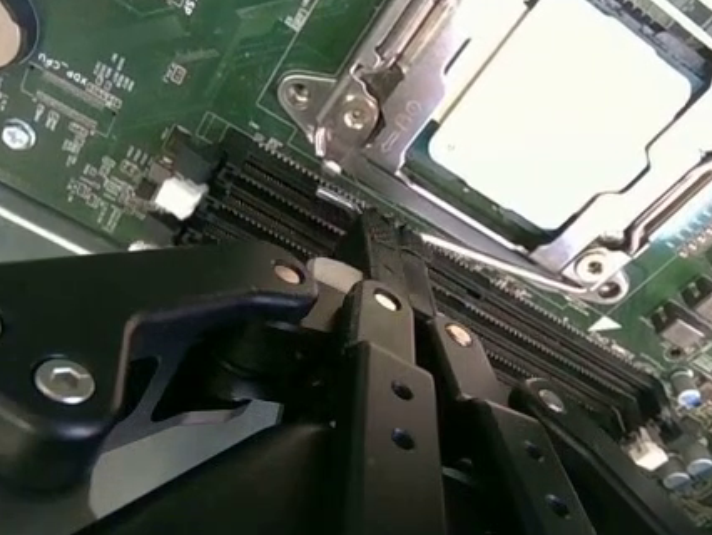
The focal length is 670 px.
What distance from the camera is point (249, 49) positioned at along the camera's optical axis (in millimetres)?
144

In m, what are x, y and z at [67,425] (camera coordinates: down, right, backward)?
(0.016, -0.029, -0.065)

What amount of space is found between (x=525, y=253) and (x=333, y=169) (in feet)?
0.169

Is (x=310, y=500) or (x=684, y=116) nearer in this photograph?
(x=310, y=500)

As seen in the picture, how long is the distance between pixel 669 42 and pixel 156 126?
112mm

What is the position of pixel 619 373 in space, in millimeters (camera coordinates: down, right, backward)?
(30, 74, -189)

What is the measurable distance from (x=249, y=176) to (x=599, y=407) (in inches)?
4.78

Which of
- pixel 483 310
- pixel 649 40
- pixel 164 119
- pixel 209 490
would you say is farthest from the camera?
pixel 483 310

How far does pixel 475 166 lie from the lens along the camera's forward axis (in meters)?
0.148

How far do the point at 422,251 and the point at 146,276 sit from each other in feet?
0.258

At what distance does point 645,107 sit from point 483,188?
36 millimetres

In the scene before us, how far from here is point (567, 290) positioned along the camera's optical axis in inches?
6.78

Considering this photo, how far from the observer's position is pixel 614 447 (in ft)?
0.368

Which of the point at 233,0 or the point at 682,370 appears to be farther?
the point at 682,370

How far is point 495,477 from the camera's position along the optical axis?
0.088m

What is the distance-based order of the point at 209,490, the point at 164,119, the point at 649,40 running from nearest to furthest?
1. the point at 209,490
2. the point at 649,40
3. the point at 164,119

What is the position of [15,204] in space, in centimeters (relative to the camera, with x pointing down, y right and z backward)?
(-1.6, -8.7, -16.6)

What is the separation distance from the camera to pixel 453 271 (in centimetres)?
17.1

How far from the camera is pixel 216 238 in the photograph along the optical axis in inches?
6.56

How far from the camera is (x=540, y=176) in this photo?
5.85 inches

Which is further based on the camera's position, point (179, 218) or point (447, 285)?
point (447, 285)

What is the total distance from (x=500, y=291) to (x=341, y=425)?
0.101 m

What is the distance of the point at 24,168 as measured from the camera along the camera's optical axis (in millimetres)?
164
